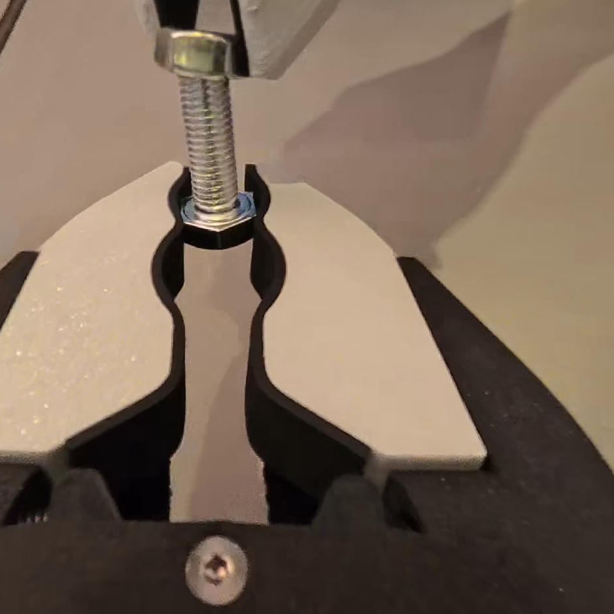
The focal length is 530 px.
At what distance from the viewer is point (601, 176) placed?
0.256 metres

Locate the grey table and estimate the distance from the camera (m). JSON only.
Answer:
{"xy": [582, 218], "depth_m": 0.253}

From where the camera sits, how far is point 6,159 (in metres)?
0.336

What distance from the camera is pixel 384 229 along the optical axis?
269 mm

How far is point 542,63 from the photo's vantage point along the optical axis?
0.277m

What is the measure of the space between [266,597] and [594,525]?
3.8cm

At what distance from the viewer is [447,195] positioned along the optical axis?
0.268 m

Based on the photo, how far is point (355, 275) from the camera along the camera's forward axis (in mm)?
94

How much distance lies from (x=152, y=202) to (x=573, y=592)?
0.277ft

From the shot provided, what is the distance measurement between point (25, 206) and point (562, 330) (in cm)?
30.8

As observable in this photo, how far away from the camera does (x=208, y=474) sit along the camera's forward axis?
25.5 centimetres

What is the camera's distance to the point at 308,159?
0.946ft

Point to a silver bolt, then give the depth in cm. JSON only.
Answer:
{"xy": [207, 129], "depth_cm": 9.5}

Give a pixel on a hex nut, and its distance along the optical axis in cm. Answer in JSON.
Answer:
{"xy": [216, 219], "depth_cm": 10.5}

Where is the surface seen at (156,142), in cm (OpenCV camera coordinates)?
(-9.6, -10.7, 31.3)

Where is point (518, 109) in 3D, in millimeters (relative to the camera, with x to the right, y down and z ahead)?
(106, -104, 272)
